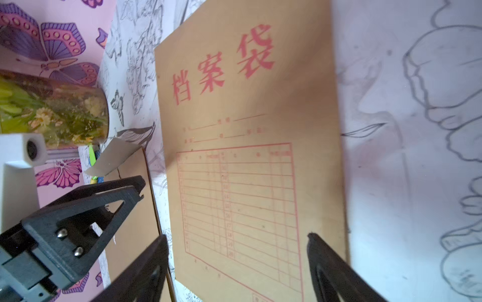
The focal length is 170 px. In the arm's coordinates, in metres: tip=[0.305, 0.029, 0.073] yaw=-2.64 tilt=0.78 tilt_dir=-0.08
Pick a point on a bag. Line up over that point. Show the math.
Bag: at (248, 170)
Going straight down, the gripper lands at: (287, 207)
Gap right in the picture ≈ -0.042 m
Gap up in the picture ≈ 0.025 m
Picture right, in the arm's axes = (cos(yaw), sin(yaw)) = (cos(-2.64), sin(-2.64)) = (-0.877, -0.481)
Picture up, in the arm's axes = (-sin(yaw), cos(yaw)) = (0.481, -0.877)
Move = gap right × picture right + gap up × picture up = -0.042 × (-0.877, -0.481) + 0.025 × (0.481, -0.877) = (0.049, -0.002) m
New position = tip + move = (0.305, 0.029) + (0.049, -0.002) = (0.354, 0.027) m
Distance to move = √(0.049² + (-0.002)²) = 0.049 m
Already lined up (within 0.02 m)? 0.049 ≥ 0.02, so no
